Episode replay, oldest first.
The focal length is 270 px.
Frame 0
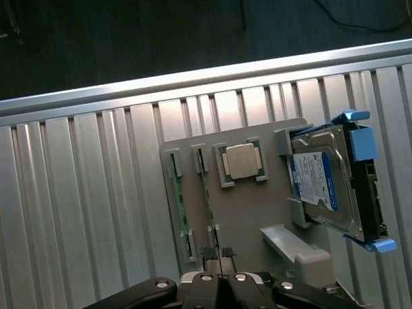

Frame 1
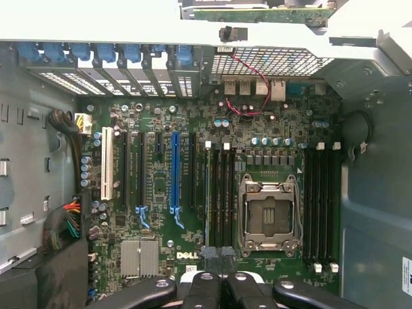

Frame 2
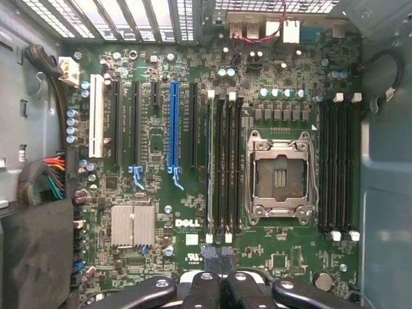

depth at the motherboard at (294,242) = 0.298 m.
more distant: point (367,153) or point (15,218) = Point (367,153).
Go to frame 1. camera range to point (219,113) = 0.336 m.
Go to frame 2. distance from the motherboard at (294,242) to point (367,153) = 0.128 m.
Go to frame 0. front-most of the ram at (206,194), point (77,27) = The ram at (206,194).
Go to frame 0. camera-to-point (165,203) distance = 0.368 m.
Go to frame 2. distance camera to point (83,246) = 0.287 m.
